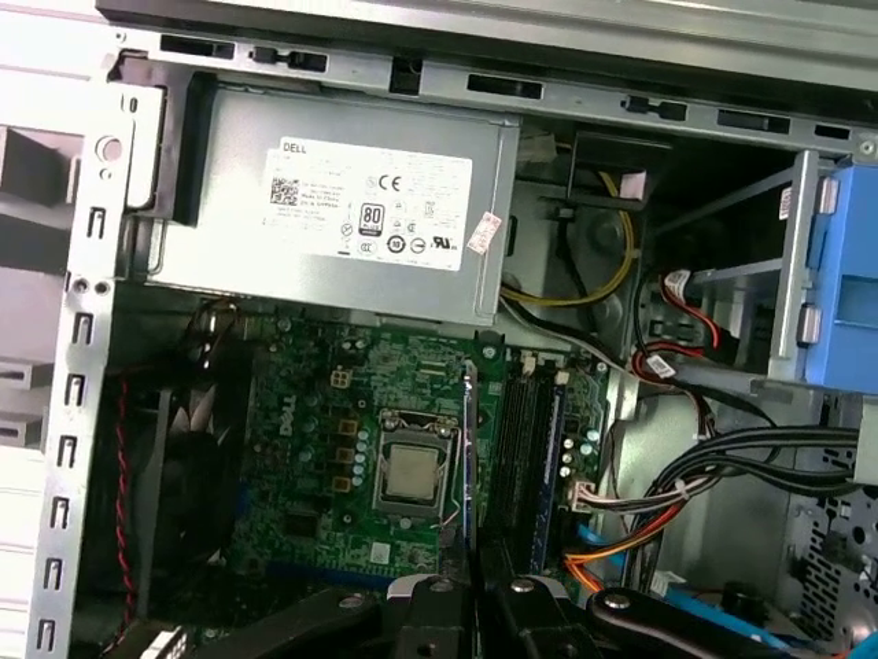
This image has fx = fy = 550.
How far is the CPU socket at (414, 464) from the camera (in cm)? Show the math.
True size ≈ 5.6 cm
Endpoints: (407, 515), (420, 428)
Apparent size = sqrt((420 - 407)^2 + (515 - 428)^2) = 88 px
Depth = focal length * true size / apparent size = 550 * 5.6 / 88 = 35.0 cm
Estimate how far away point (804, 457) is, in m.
0.362
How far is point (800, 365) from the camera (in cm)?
20.4
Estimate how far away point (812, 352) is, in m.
0.200
